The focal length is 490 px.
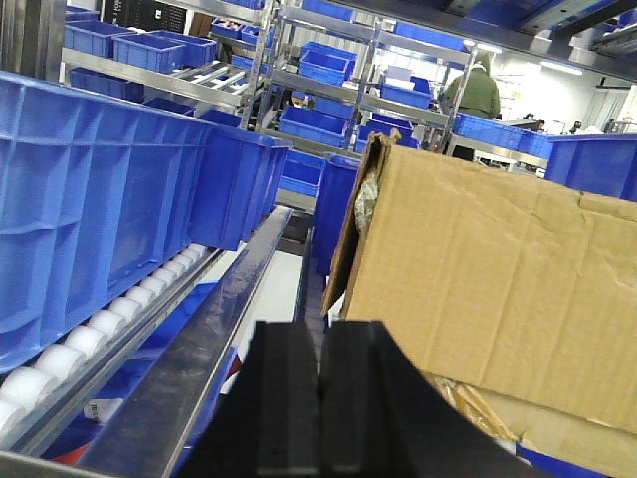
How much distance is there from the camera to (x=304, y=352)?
0.100 meters

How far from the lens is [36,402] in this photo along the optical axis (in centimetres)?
28.4

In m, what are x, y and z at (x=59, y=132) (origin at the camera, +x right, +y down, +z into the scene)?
(-0.141, -0.048, 0.270)

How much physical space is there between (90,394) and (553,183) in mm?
351

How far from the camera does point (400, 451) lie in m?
0.070

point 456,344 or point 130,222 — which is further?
point 130,222

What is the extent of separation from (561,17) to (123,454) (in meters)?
0.888

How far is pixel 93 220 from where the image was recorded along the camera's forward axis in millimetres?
349

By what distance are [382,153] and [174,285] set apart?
11.43 inches

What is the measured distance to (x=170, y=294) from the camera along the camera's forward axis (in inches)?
20.32

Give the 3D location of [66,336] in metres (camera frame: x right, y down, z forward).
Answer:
(-0.183, 0.082, 0.359)

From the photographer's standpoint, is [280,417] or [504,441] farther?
[504,441]

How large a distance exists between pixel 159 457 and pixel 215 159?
46.3 centimetres

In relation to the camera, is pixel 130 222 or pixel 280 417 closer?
pixel 280 417

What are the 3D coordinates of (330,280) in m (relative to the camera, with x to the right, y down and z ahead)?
(0.008, 0.045, 0.382)

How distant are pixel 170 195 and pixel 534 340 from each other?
14.13 inches

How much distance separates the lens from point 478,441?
0.237 feet

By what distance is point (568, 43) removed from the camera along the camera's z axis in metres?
0.939

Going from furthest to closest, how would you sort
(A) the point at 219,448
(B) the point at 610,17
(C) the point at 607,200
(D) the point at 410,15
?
(D) the point at 410,15 > (B) the point at 610,17 > (C) the point at 607,200 > (A) the point at 219,448

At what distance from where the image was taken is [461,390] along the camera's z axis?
36.0 centimetres

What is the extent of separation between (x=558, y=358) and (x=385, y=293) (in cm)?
12.6

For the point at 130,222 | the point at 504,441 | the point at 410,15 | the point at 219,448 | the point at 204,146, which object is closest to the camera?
the point at 219,448

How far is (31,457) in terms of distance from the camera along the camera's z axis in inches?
8.17
